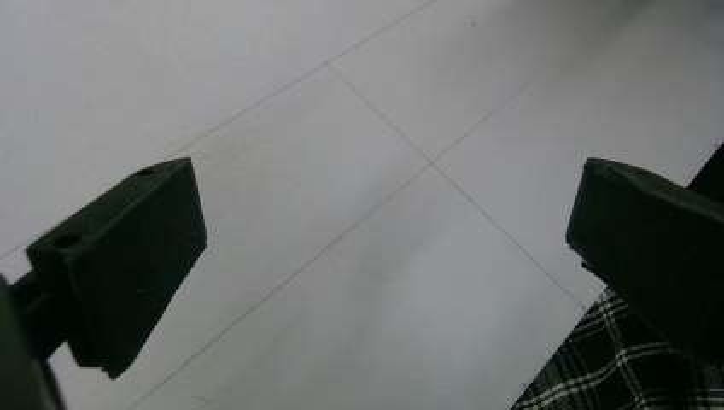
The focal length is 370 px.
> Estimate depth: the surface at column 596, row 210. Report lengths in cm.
7.8
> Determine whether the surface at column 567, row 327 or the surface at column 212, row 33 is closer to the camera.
surface at column 567, row 327
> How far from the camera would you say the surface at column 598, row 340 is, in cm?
17.6
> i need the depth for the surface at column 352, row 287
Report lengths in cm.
17.8
